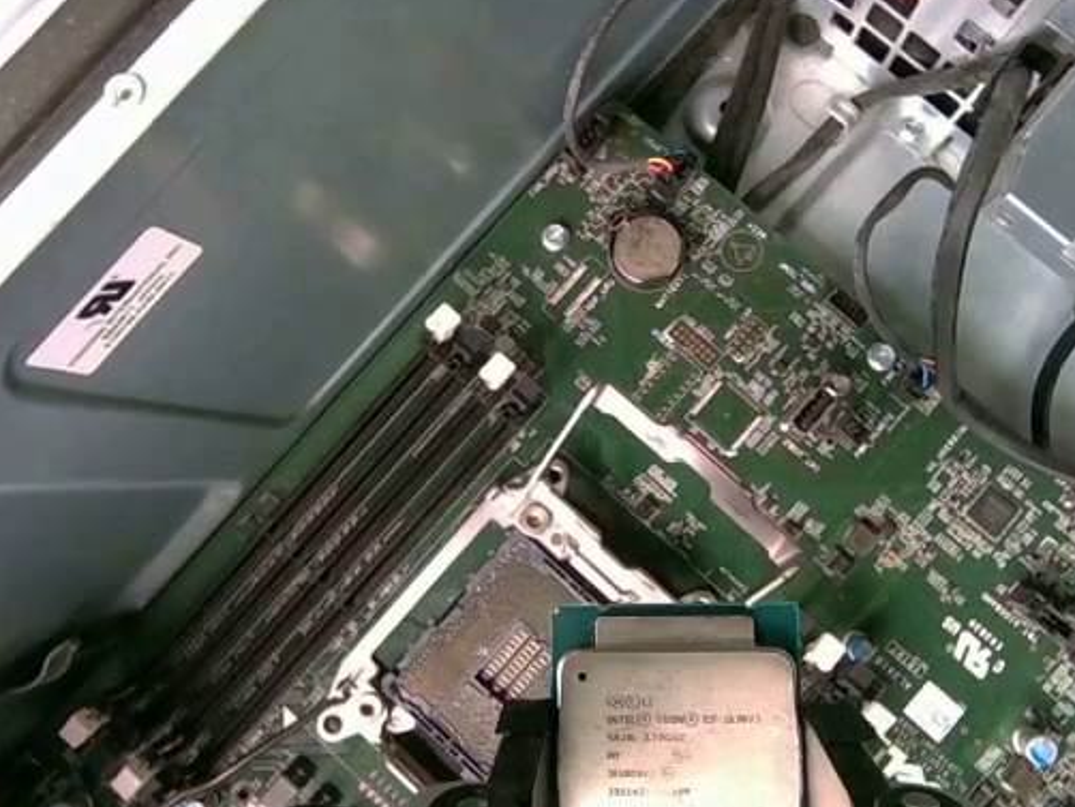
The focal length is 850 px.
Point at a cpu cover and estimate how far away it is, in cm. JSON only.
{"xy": [697, 471], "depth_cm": 24.2}
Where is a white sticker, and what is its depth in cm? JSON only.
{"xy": [120, 300], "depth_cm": 14.1}
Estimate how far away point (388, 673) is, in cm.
23.6
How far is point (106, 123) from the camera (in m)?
0.103
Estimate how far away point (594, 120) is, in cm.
24.6
